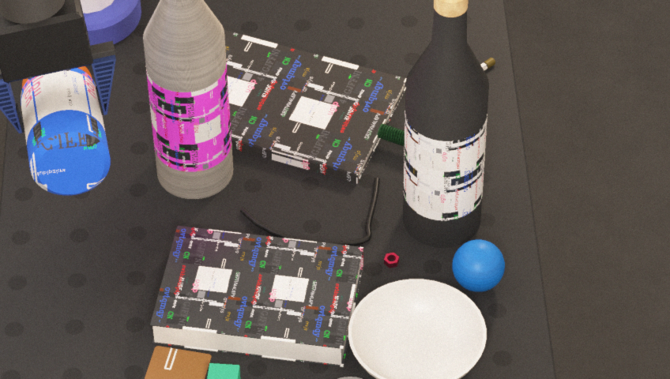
The z-distance from the camera to the jar is one hundred ninety-one centimetres.
The real-world width of the jar is close to seven centimetres.
The bottle @ <445, 134> is at a depth of one hundred ninety-eight centimetres.
The maximum extent of the jar is roughly twelve centimetres.
In camera coordinates, the nut has a depth of two hundred eight centimetres.
